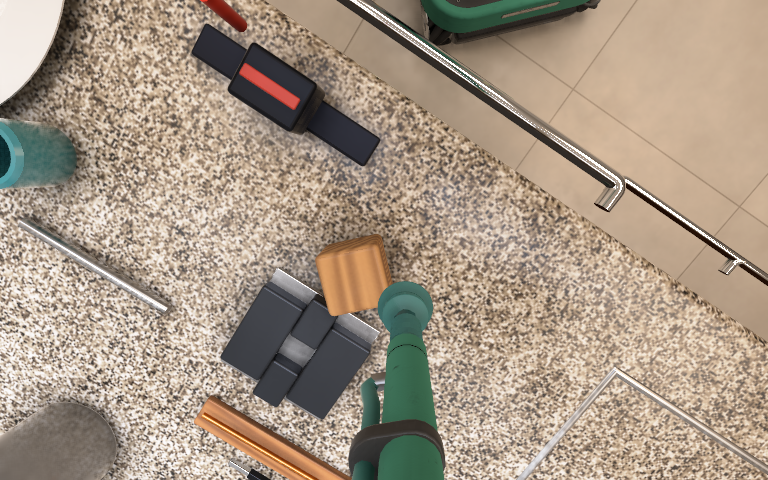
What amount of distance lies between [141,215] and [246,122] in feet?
0.459

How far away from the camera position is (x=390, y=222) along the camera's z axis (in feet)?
1.188

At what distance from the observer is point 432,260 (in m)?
0.367

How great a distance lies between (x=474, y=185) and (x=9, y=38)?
0.426 meters

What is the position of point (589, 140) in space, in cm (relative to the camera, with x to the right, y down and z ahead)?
(64.0, -31.0, 119.3)

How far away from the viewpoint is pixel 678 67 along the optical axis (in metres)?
1.141

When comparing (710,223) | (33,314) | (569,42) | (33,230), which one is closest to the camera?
(33,230)

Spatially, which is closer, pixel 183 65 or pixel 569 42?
pixel 183 65

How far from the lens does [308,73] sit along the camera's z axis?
13.39 inches

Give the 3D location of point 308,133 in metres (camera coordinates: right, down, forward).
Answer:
(-0.069, -0.097, 0.350)

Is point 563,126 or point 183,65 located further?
point 563,126

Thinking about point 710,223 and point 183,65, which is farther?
point 710,223

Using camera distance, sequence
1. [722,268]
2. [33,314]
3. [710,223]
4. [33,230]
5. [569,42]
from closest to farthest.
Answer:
[33,230], [33,314], [722,268], [569,42], [710,223]

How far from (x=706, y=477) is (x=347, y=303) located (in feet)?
1.380

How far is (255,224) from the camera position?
369mm

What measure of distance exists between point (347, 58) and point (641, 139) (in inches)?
46.96

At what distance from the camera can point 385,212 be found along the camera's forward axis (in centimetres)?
36.1

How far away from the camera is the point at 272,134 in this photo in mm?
352

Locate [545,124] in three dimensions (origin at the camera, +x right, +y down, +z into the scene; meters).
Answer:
(0.195, -0.140, 0.463)

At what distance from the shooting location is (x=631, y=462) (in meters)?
0.398

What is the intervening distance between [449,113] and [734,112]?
33.71 inches

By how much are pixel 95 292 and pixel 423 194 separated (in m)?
0.346

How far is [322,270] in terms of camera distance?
1.040ft
